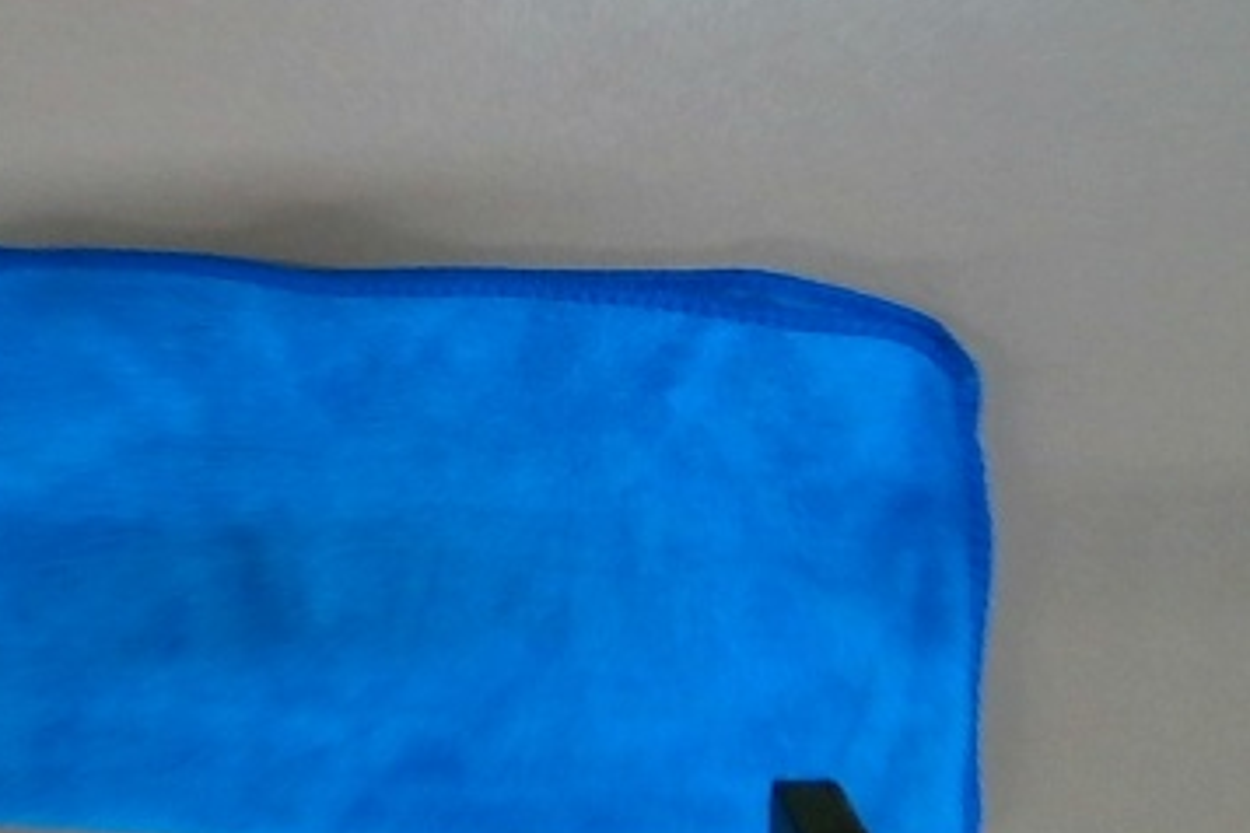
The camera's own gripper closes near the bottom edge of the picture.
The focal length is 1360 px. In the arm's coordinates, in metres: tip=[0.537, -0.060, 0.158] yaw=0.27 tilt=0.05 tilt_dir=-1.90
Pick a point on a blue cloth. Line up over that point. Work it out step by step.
Blue cloth: at (446, 565)
Going straight down, the gripper lands at: (427, 464)
Gap right in the image ≈ 0.004 m
Gap up in the image ≈ -0.025 m
Image right, in the arm's axes = (cos(yaw), sin(yaw)) = (cos(0.27), sin(0.27)) = (0.964, 0.267)
Image up, in the arm's axes = (-sin(yaw), cos(yaw)) = (-0.267, 0.964)
Move = gap right × image right + gap up × image up = 0.004 × (0.964, 0.267) + (-0.025) × (-0.267, 0.964) = (0.011, -0.023) m
Goal = tip + move = (0.537, -0.060) + (0.011, -0.023) = (0.548, -0.083) m
Distance to move = √(0.011² + (-0.023)²) = 0.025 m
Lined up before moving (within 0.02 m)? 0.025 ≥ 0.02, so no
